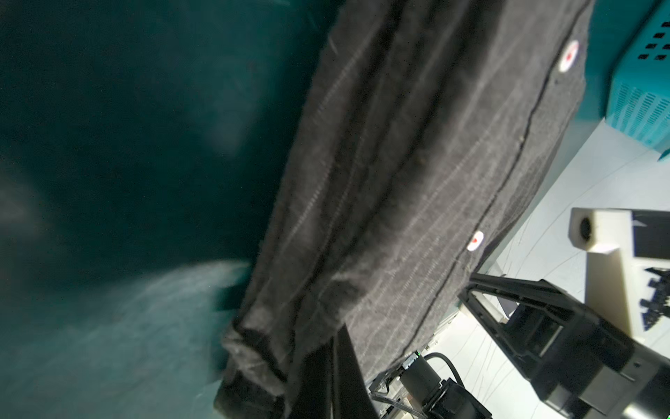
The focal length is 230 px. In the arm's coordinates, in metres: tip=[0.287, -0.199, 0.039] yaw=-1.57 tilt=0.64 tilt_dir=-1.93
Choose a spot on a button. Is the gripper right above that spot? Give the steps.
Button: pixel (568, 56)
Going straight down, the gripper lands at: (291, 280)
Error right in the image ~ 0.095 m
Error up in the image ~ 0.086 m
Image right, in the arm's axes = (cos(yaw), sin(yaw)) = (cos(-1.57), sin(-1.57)) = (0.001, -1.000)
Image up, in the arm's axes = (-sin(yaw), cos(yaw)) = (1.000, 0.001)
Move = error right * image right + error up * image up = 0.095 * (0.001, -1.000) + 0.086 * (1.000, 0.001) = (0.086, -0.095) m
Target = tip + move = (0.287, -0.199) + (0.086, -0.095) = (0.373, -0.294) m
Distance to move = sqrt(0.086**2 + (-0.095)**2) = 0.128 m
Lined up (within 0.02 m)? 0.128 >= 0.02, so no
